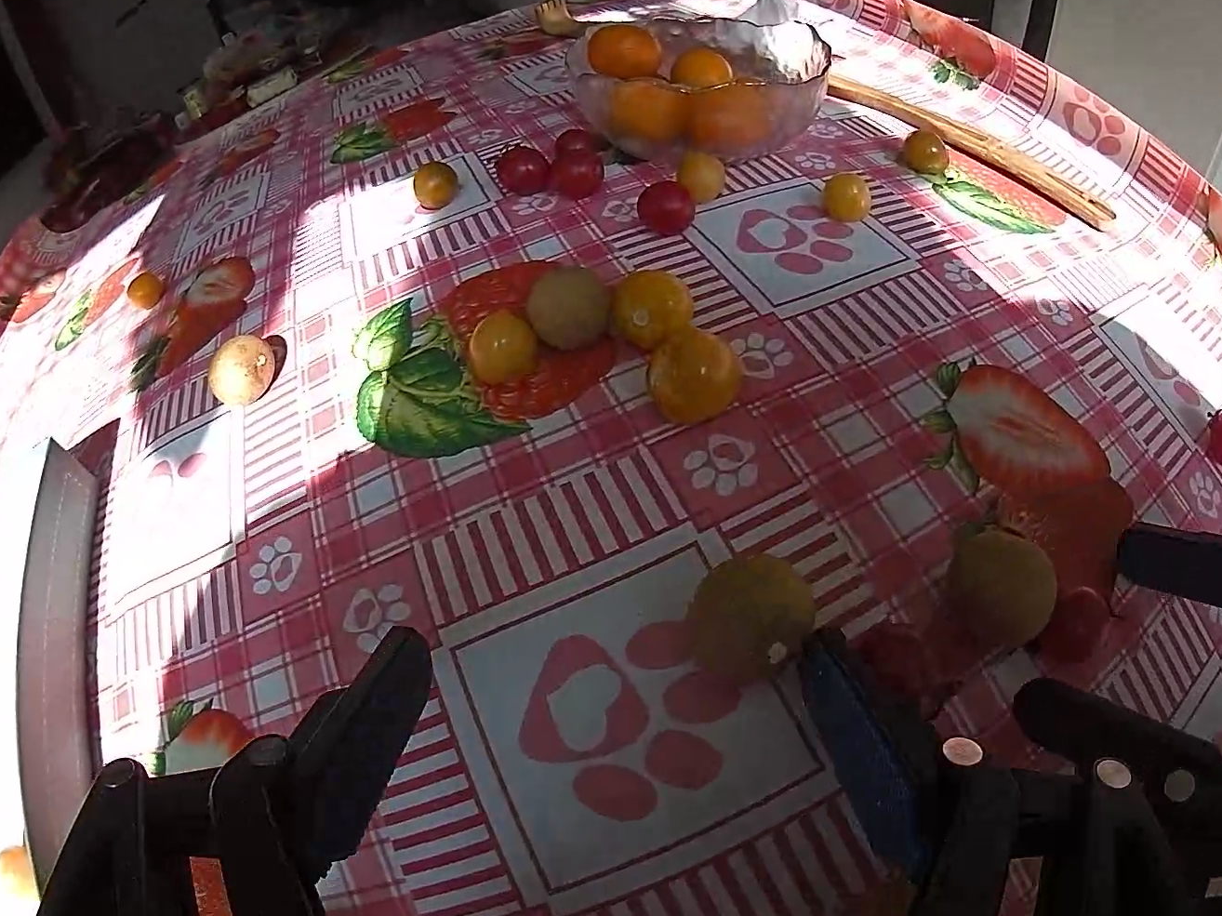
Input: Would a ruler show the brown round fruit near column 569, row 299 as wider than 1.2cm?
Output: yes
Input: ok so the brown round fruit near column 569, row 299 and the orange fruit near column 626, row 52, which one is further away from the camera in this shot
Output: orange fruit
